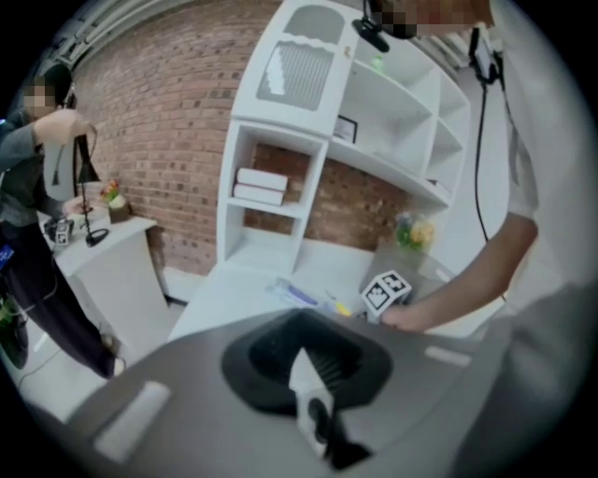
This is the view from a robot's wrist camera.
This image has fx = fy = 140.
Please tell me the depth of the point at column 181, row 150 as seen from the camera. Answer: about 22 in
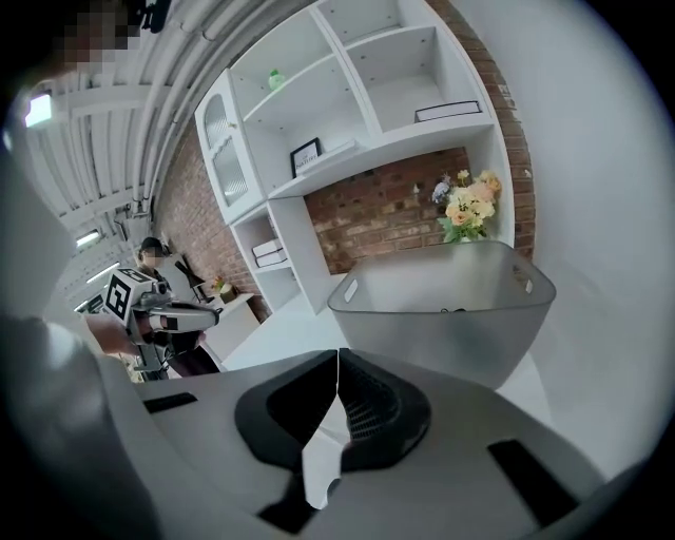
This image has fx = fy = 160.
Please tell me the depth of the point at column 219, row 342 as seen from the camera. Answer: about 41 in
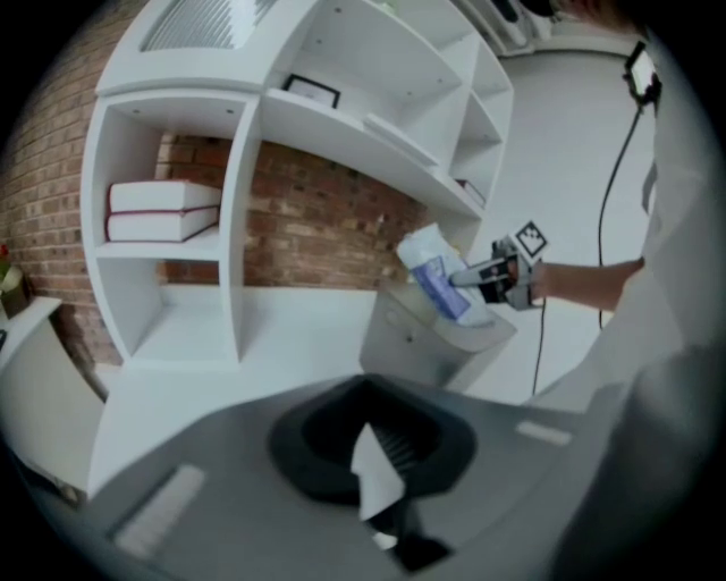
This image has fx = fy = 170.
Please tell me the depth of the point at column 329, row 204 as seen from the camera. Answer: about 22 in
